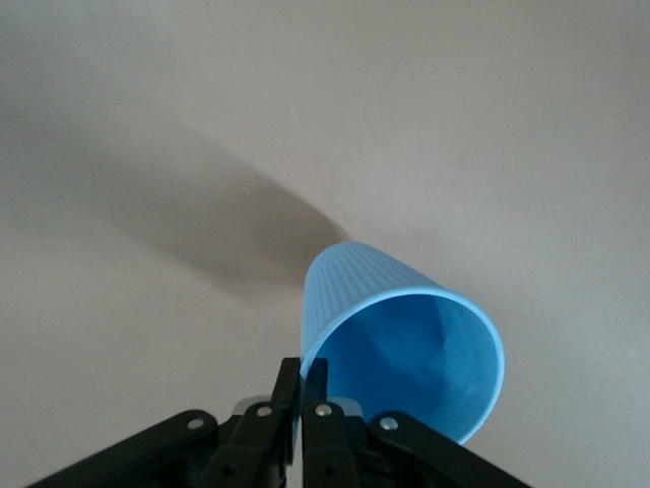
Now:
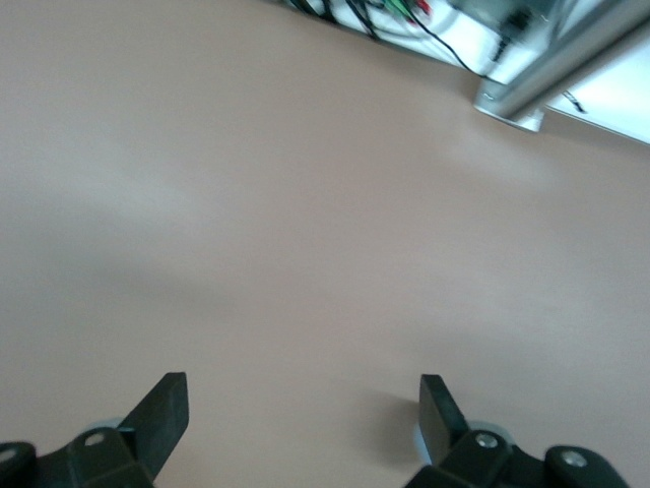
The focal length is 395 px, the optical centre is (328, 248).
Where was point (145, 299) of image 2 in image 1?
out of view
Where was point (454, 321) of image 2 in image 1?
[416, 200]
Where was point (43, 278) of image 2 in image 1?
out of view
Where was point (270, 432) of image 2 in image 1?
[48, 300]
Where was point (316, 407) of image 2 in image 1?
[141, 277]
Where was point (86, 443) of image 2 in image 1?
on the gripper
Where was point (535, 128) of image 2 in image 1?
out of view
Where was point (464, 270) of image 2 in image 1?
[463, 118]
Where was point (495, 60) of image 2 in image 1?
out of view
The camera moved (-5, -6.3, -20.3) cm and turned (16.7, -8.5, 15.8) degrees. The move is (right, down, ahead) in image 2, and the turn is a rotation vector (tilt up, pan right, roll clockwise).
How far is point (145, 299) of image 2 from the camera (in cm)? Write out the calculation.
Match in image 1: out of view, so can't triangulate
Depth ≈ 44.7 cm
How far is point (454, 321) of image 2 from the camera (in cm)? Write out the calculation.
Match in image 1: (416, 200)
Lens distortion: small
Corrected for the turn = (416, 200) rotated by (-16.7, 8.5, -15.8) degrees = (478, 283)
Disparity in y = 283 - 321 = -38 px
Pixels from centre = 283 - 248 = 35 px
Depth = (focal length * move down - pixels from centre * move ahead) / disparity = (395 * (-6.3) - 35 * (-20.3)) / (-38) = (-2488.5 - (-710.5)) / (-38) = -1778 / (-38) = 46.8 cm
